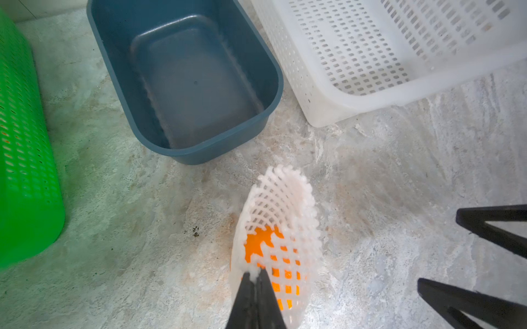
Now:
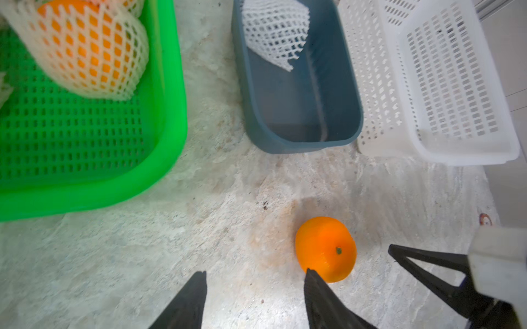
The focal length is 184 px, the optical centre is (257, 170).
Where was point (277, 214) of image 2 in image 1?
[213, 237]
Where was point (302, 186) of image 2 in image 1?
[240, 194]
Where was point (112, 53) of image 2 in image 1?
out of view
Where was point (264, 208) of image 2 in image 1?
[195, 235]
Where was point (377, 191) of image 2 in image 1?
[350, 165]
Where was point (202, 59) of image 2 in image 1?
[103, 102]
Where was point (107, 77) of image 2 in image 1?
out of view
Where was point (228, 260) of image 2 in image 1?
[160, 308]
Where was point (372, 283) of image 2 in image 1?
[370, 289]
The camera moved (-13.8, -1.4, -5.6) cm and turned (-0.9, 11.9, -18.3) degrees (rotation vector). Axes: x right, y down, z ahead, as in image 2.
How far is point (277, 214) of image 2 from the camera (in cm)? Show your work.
In image 1: (213, 237)
Lens distortion: small
Corrected for the turn = (213, 237) rotated by (0.9, -11.9, 18.3) degrees = (150, 215)
Shift in x = 150 - 277 = -127 px
Pixels from centre = 150 - 257 = -107 px
Depth = (focal length * move right - pixels from centre * move ahead) / shift = (184 * (-13.8) - (-107) * (-5.6)) / (-127) = (-2539.2 - 599.2) / (-127) = -3138.4 / (-127) = 24.7 cm
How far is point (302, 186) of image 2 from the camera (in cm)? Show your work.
In image 1: (240, 194)
Lens distortion: small
Corrected for the turn = (240, 194) rotated by (0.9, -11.9, 18.3) degrees = (194, 179)
Shift in x = 194 - 302 = -108 px
Pixels from centre = 194 - 257 = -63 px
Depth = (focal length * move right - pixels from centre * move ahead) / shift = (184 * (-13.8) - (-63) * (-5.6)) / (-108) = (-2539.2 - 352.8) / (-108) = -2892 / (-108) = 26.8 cm
